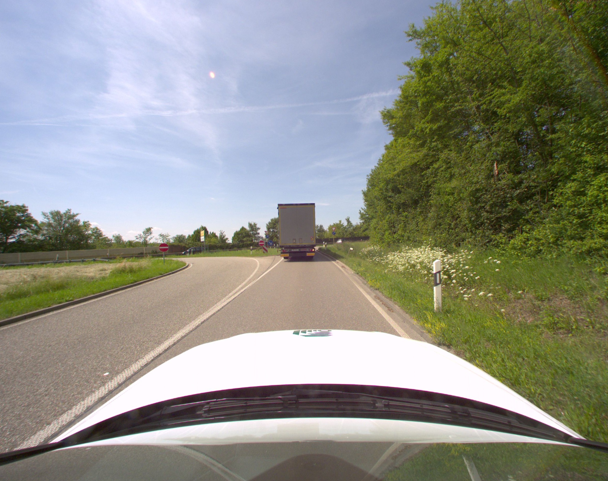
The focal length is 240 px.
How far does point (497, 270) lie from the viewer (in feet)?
18.2

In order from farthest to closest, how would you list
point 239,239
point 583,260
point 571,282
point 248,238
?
1. point 239,239
2. point 248,238
3. point 583,260
4. point 571,282

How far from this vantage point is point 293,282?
8.67m

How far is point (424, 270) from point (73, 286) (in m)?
12.8

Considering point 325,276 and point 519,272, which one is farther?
point 325,276

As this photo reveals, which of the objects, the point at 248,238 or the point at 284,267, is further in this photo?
the point at 248,238

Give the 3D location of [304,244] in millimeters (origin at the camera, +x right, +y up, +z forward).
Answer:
(22, -230, 16137)

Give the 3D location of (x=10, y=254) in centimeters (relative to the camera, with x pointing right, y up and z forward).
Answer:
(-4471, -207, 3726)

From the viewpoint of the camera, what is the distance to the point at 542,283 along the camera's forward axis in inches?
191

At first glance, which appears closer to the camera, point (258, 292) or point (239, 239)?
point (258, 292)

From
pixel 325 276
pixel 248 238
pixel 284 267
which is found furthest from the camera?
pixel 248 238

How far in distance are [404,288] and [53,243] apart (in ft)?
189

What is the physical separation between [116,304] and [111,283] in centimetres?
276

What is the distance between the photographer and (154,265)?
1672 cm

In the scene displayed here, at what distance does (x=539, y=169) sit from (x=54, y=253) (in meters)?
55.5

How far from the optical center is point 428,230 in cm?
1242

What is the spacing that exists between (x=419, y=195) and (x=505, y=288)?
9.43m

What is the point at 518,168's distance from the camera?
9114 millimetres

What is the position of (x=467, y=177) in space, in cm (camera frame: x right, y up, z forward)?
(600, 227, 857)

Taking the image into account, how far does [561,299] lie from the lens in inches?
171

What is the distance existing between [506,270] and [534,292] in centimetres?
114

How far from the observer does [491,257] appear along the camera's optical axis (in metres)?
6.92

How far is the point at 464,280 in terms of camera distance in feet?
22.2
